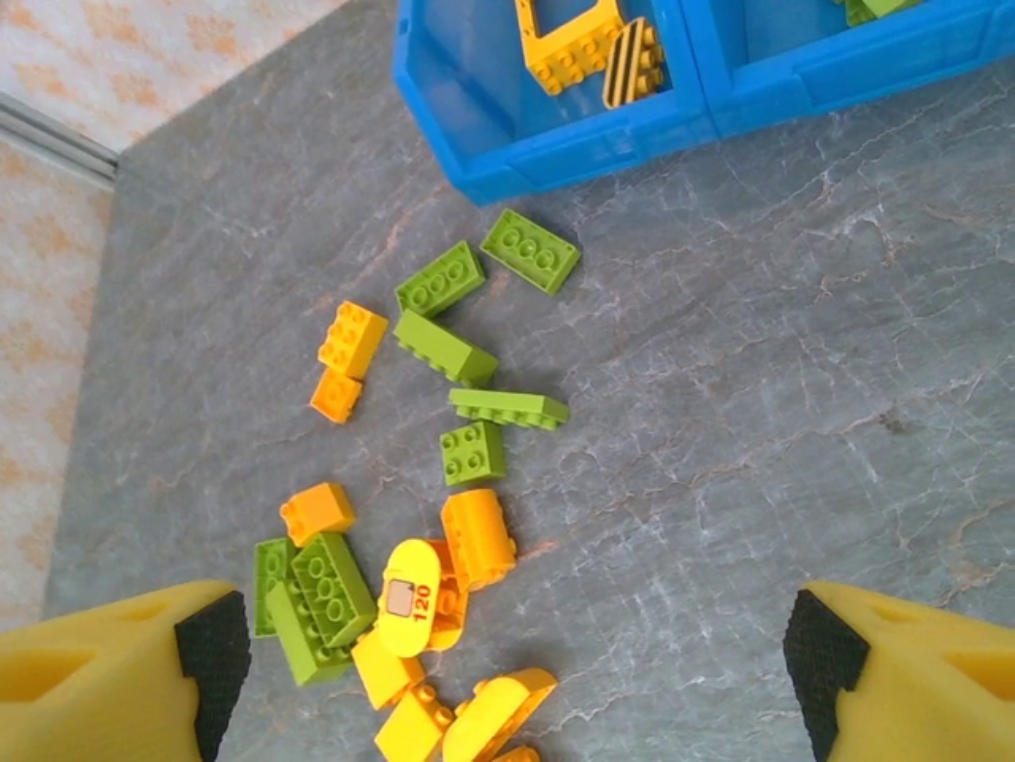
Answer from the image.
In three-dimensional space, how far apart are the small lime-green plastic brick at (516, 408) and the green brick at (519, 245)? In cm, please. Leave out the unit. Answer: 11.4
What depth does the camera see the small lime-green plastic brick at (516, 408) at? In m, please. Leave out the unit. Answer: 0.338
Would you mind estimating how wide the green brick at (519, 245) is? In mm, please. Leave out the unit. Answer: 31
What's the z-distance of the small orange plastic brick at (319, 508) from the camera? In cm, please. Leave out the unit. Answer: 41.2
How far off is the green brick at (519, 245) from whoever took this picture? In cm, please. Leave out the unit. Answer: 39.2
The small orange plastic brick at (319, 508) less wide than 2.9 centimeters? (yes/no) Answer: no
